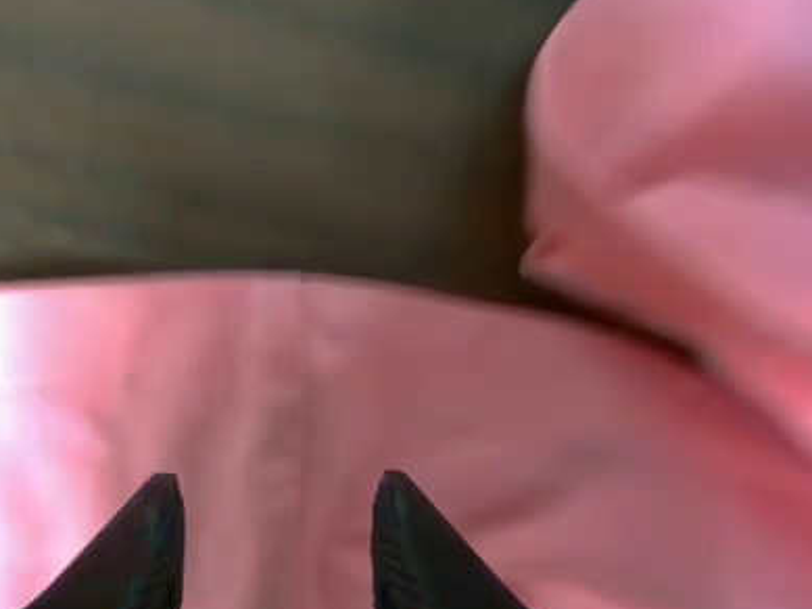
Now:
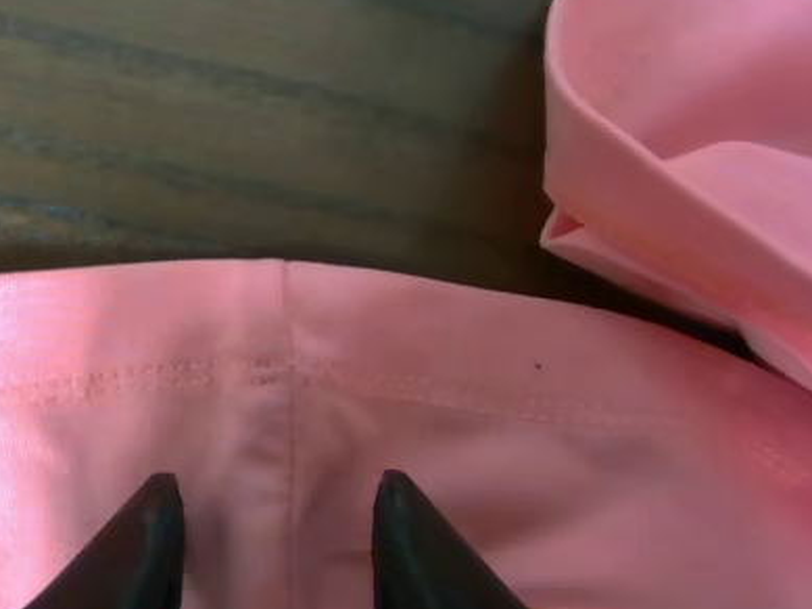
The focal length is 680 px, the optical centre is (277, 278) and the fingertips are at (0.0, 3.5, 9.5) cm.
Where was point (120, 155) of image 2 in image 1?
[153, 178]
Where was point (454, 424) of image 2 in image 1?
[447, 424]
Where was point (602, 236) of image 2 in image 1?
[581, 263]
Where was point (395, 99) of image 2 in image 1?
[396, 130]
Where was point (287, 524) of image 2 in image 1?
[299, 510]
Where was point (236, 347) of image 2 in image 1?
[257, 352]
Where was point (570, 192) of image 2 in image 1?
[552, 226]
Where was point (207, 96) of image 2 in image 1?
[230, 128]
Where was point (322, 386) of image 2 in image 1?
[332, 389]
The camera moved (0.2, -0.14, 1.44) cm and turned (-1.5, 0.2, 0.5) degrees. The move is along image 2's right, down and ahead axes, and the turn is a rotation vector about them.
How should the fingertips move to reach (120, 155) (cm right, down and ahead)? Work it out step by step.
Same point in image 1: (153, 178)
Lens distortion: small
Corrected for the turn = (153, 178) rotated by (1.5, -0.2, -0.5) degrees = (149, 161)
Shift in x = 149 - 120 = 29 px
Pixels from centre = 149 - 277 = -128 px
Depth = (focal length * move right - pixels from centre * move ahead) / shift = (680 * 0.2 - (-128) * 1.44) / 29 = (136 - (-184.32)) / 29 = 320.32 / 29 = 11.0 cm
Right of the camera = (x - centre x) * depth / focal length = (120 - 277) * 11.0 / 680 = -2.5 cm
Down from the camera = (y - centre y) * depth / focal length = (155 - 278) * 11.0 / 680 = -2.0 cm
Offset = (right, down, depth) - fingertips = (-2.5, -2.0, 11.0) - (0.0, 3.5, 9.5) = (-2.5, -5.5, 1.5) cm
Between the fingers? no
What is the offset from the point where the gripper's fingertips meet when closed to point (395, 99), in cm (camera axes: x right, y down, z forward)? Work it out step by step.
Same point in image 1: (396, 130)
Lens distortion: small, but the parallax is too slight for a reliable depth
Depth ≈ 11.2 cm
Right of the camera = (x - centre x) * depth / focal length = (395 - 277) * 11.2 / 680 = 1.9 cm
Down from the camera = (y - centre y) * depth / focal length = (99 - 278) * 11.2 / 680 = -2.9 cm
Offset = (right, down, depth) - fingertips = (1.9, -2.9, 11.2) - (0.0, 3.5, 9.5) = (1.9, -6.4, 1.7) cm
Between the fingers? no
